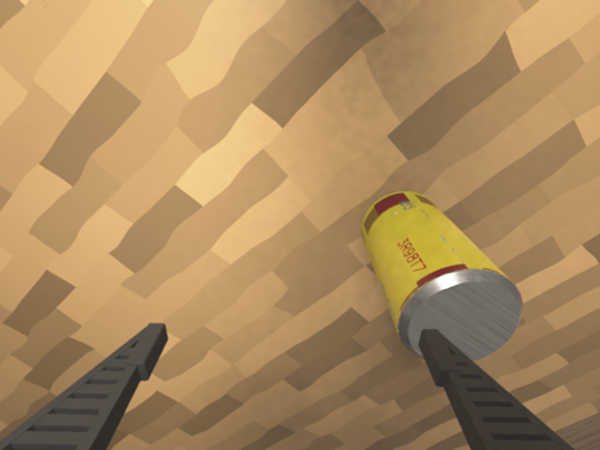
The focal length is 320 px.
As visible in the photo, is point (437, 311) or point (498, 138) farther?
point (498, 138)

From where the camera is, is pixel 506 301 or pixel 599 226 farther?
pixel 599 226

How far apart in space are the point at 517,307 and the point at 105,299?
1.108 ft

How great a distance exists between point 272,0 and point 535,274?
1.062 ft

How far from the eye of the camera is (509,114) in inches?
9.39

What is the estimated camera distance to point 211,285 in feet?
1.002

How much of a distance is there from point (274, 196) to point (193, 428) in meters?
0.334

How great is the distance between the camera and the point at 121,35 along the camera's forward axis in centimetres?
21.4

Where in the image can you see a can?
(438, 277)

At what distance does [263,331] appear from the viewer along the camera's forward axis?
332 mm

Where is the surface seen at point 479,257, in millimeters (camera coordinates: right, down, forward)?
(97, 17, 171)

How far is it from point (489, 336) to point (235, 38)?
0.240 m

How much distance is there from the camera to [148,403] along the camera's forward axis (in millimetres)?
381

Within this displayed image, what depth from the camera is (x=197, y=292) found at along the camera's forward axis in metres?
0.309

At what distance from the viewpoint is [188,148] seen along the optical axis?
0.248m

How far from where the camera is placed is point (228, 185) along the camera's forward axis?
26.1 centimetres

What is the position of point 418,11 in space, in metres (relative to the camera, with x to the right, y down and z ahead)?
(0.078, -0.140, 0.209)

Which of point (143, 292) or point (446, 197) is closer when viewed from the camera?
point (446, 197)
